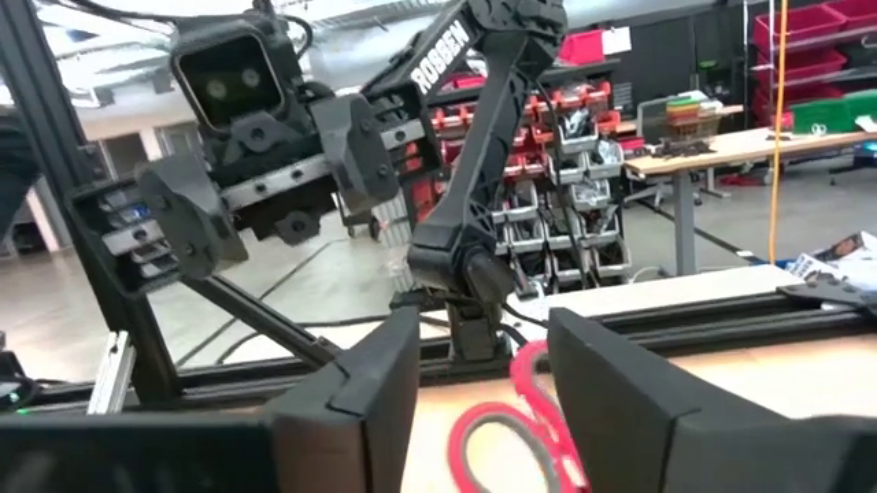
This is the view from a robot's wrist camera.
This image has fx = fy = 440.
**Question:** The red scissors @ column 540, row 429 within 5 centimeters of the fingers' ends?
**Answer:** no

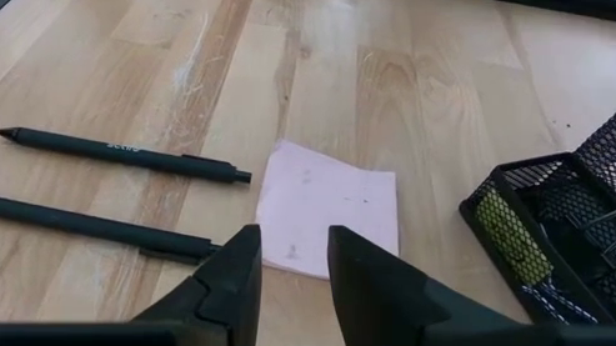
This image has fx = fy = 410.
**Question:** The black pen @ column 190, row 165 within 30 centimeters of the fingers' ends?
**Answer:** yes

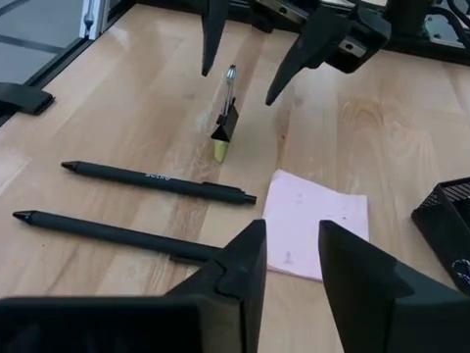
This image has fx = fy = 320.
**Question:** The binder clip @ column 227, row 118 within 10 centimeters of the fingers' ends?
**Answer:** no

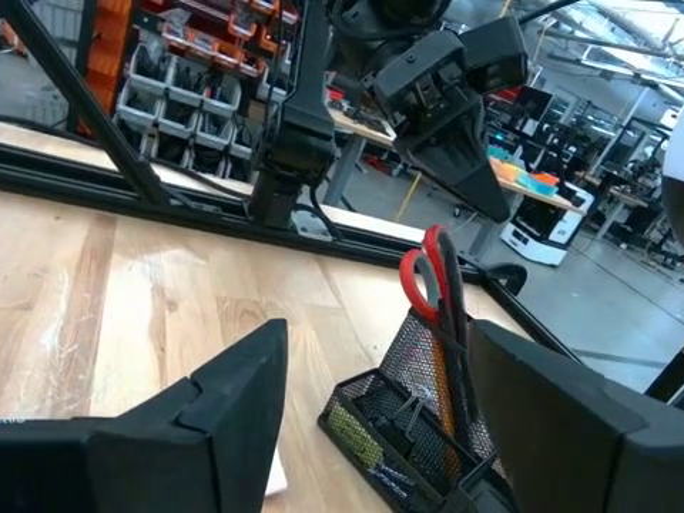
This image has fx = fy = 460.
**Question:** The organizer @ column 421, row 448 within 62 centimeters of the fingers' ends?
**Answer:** yes

